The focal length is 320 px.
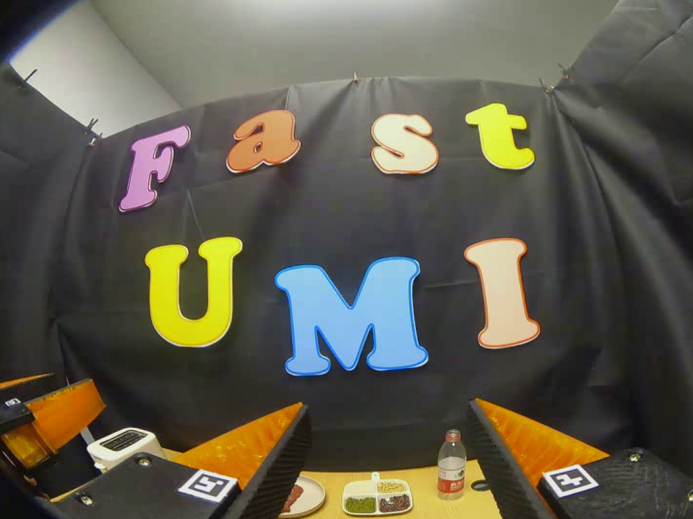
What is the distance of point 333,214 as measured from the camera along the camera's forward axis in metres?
0.76

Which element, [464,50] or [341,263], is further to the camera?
[464,50]

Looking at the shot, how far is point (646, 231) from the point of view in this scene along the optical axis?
1.530ft

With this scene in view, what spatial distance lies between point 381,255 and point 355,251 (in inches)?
2.50

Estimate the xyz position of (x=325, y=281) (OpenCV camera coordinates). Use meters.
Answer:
(-0.051, 0.058, 0.734)

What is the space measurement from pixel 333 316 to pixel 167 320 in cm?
47.3

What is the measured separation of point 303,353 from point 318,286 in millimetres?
189

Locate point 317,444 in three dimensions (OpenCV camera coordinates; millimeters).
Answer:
(-91, 539, 668)

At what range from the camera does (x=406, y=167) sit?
0.77 m

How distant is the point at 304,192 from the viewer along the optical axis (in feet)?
2.57

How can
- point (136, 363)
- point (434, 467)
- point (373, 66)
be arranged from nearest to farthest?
point (434, 467) → point (136, 363) → point (373, 66)

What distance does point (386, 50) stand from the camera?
1.70 meters

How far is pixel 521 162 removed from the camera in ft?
2.39

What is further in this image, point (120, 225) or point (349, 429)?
point (120, 225)

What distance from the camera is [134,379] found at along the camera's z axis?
718mm

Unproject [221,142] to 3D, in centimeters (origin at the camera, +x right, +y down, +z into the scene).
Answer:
(-39.4, -40.9, 84.4)

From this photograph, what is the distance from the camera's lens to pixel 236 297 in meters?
0.74

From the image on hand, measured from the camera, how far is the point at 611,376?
522mm

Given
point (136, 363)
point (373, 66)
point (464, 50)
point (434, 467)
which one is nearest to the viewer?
point (434, 467)

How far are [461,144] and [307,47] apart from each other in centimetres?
174.9

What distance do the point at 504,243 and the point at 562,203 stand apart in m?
0.23

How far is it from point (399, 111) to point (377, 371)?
2.677 feet

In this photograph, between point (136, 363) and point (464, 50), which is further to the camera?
point (464, 50)
